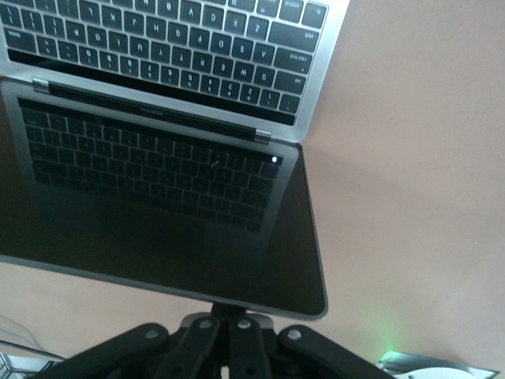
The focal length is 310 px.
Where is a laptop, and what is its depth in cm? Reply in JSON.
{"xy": [202, 88], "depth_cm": 28.3}
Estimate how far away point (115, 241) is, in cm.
16.2
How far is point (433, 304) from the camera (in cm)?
43.3
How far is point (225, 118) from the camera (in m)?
0.30
